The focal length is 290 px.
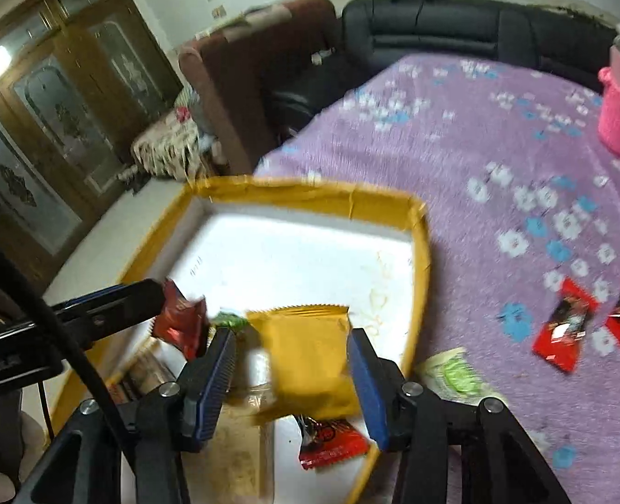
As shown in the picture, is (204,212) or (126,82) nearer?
(204,212)

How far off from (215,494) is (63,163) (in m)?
2.908

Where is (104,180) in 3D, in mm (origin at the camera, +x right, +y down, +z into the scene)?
(-1990, -724, 2195)

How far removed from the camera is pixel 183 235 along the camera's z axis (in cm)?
26.5

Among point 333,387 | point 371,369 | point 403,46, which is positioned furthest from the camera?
point 403,46

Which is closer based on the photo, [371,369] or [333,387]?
[371,369]

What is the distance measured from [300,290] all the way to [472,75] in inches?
18.64

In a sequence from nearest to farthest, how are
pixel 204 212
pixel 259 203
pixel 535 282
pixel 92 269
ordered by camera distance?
pixel 535 282 → pixel 259 203 → pixel 204 212 → pixel 92 269

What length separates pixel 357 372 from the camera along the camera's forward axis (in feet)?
0.292

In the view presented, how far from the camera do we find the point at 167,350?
0.197m

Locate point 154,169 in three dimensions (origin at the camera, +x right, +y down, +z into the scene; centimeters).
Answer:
(-123.0, -66.9, 196.8)

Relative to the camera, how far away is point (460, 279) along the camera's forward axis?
180mm

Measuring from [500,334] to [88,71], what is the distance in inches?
123.56

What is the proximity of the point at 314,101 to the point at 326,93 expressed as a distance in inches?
3.06

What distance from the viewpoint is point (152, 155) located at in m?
1.800

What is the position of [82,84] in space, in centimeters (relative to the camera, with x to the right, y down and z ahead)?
(-205.2, -158.3, 163.7)

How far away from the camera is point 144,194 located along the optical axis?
211.8 cm

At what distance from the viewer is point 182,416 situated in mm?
61

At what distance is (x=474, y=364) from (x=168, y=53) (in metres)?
3.333

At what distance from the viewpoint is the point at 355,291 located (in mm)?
195

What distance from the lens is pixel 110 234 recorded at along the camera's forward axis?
1.939 metres

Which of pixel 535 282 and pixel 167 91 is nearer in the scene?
pixel 535 282

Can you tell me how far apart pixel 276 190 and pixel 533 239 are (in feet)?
0.713
